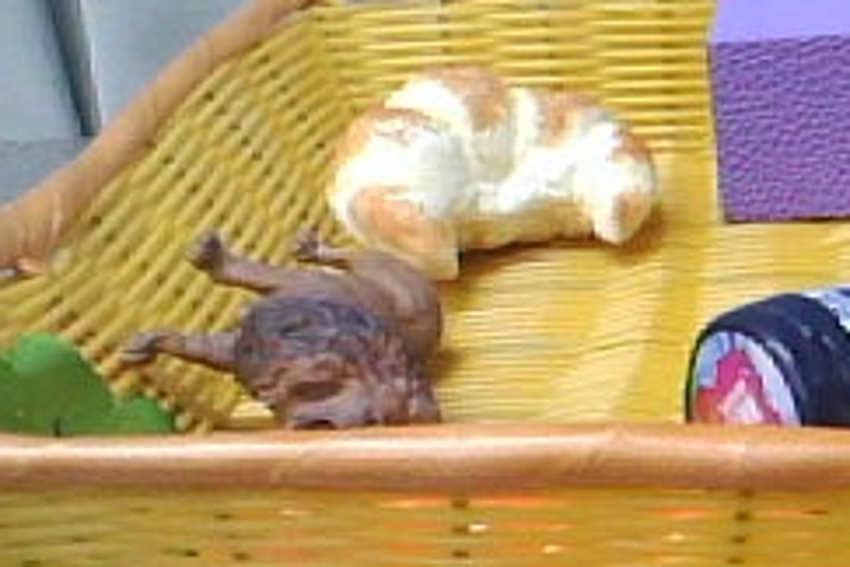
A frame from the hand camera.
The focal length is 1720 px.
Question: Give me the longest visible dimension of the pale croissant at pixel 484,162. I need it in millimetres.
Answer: 95mm.

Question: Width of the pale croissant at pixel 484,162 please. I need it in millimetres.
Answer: 55mm.

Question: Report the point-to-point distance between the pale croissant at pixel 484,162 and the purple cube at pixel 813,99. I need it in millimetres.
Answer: 102mm.

